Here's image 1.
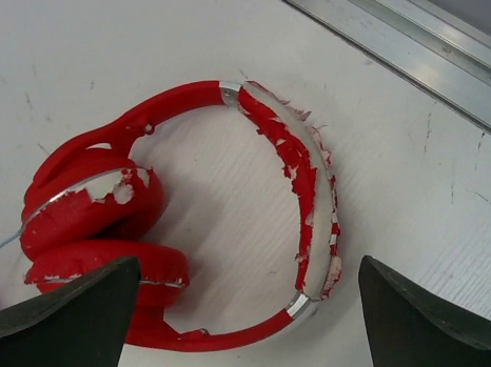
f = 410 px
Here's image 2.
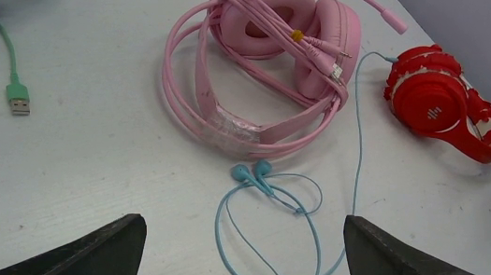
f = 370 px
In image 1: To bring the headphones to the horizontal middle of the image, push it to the right.
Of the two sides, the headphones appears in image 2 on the right.
